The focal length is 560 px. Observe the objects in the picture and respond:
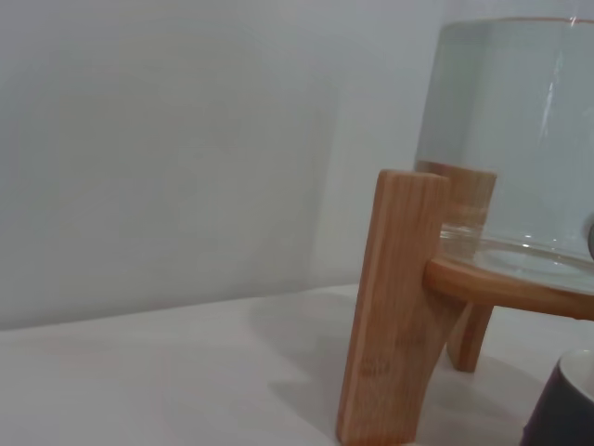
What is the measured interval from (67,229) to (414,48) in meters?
0.360

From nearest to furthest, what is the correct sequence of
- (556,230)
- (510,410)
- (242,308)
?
(556,230) < (510,410) < (242,308)

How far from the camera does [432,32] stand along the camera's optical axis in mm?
559

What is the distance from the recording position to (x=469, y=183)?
0.895 feet

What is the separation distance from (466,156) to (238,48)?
0.742ft

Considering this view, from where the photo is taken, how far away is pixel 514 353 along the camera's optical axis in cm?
45.3

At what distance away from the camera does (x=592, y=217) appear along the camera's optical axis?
0.814 feet

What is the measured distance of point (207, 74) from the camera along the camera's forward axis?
0.423 metres

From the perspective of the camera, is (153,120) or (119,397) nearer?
(119,397)

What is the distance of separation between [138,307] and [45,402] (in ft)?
0.479

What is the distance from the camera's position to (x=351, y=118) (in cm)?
52.5

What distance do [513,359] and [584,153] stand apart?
243 mm

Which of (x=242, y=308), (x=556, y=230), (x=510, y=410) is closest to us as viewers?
(x=556, y=230)

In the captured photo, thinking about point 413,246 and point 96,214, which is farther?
point 96,214

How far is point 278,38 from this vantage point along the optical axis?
452mm

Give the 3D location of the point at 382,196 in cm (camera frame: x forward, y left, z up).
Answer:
(26.3, -4.3, 1.4)

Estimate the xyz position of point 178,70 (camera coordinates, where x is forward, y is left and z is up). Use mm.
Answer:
(408, 81, 112)

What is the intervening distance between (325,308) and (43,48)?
29.3cm

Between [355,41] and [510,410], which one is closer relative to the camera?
[510,410]

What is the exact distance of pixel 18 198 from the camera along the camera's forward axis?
37.0 cm

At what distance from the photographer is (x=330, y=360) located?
1.296ft

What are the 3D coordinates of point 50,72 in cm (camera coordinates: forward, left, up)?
(35.8, 15.1, 9.6)
